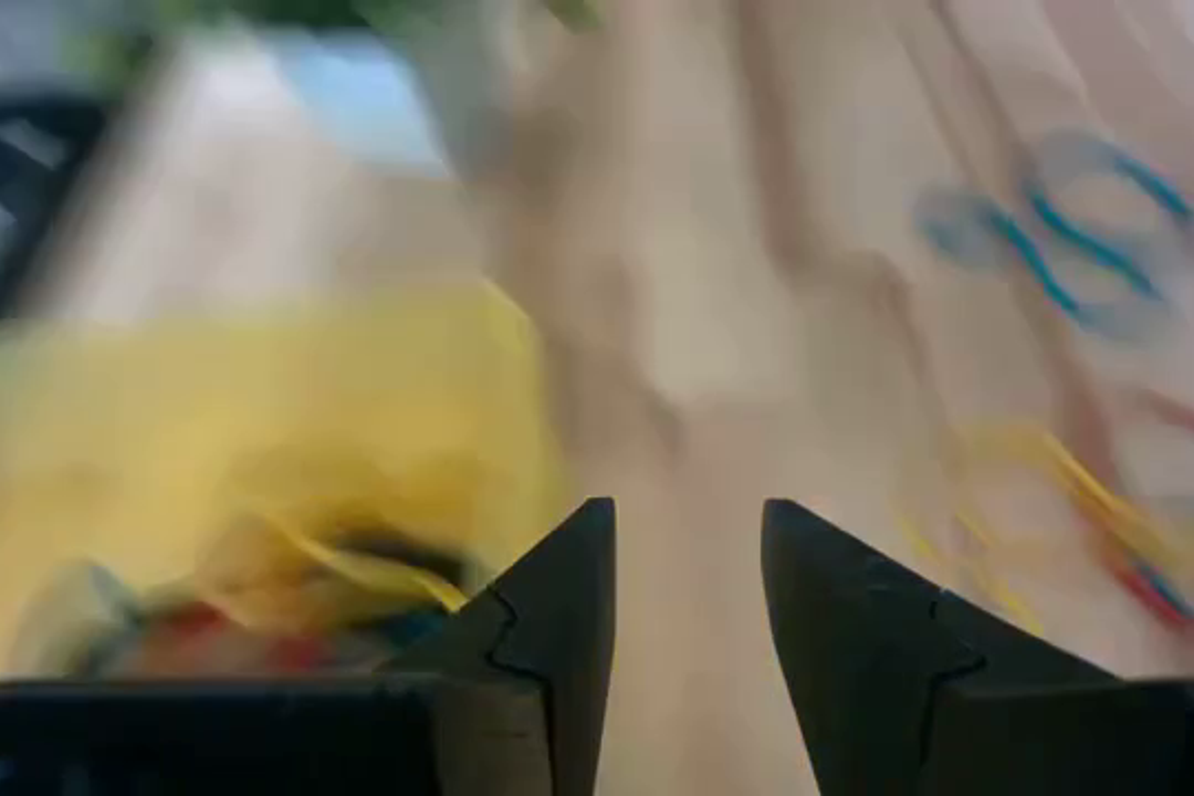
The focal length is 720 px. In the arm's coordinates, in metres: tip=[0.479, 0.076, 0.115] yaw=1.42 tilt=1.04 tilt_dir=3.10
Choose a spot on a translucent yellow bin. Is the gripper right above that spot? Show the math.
Translucent yellow bin: at (116, 438)
Going straight down, the gripper lands at: (736, 707)
Gap right in the image ~ -0.194 m
Gap up in the image ~ 0.086 m
Image right, in the arm's axes = (cos(yaw), sin(yaw)) = (cos(1.42), sin(1.42)) = (0.150, 0.989)
Image up, in the arm's axes = (-sin(yaw), cos(yaw)) = (-0.989, 0.150)
Move = gap right * image right + gap up * image up = -0.194 * (0.150, 0.989) + 0.086 * (-0.989, 0.150) = (-0.114, -0.179) m
New position = tip + move = (0.479, 0.076) + (-0.114, -0.179) = (0.365, -0.103) m
Distance to move = sqrt((-0.114)**2 + (-0.179)**2) = 0.212 m
Lined up (within 0.02 m)? 0.212 >= 0.02, so no
